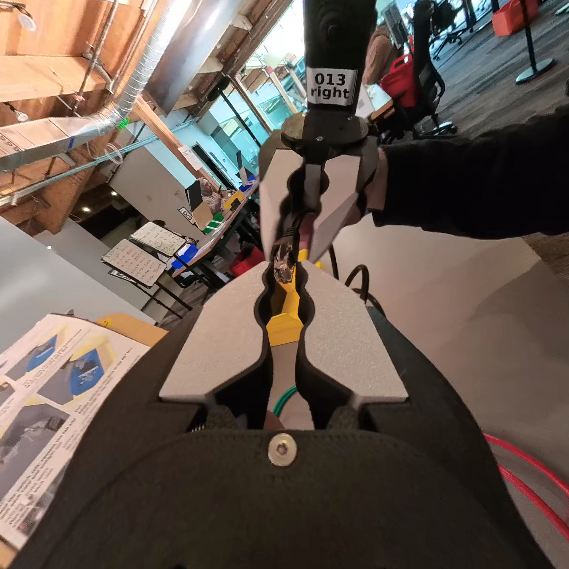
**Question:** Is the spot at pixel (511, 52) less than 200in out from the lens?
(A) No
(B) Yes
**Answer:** B

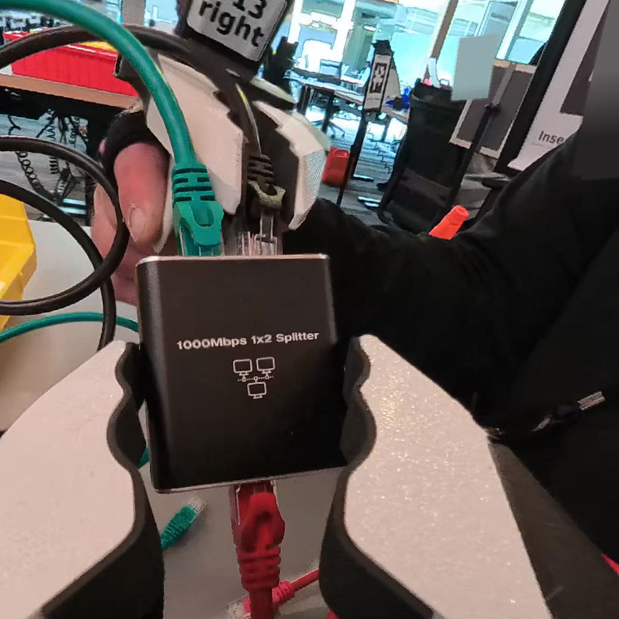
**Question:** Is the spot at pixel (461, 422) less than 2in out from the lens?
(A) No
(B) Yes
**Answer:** A

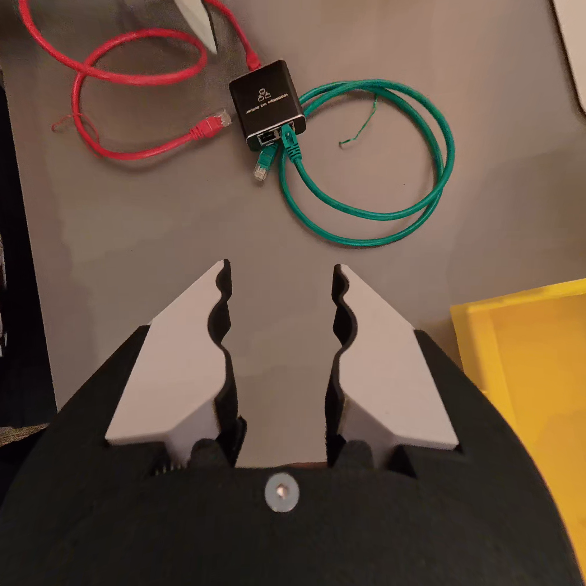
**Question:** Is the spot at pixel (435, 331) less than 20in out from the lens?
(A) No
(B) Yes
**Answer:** B

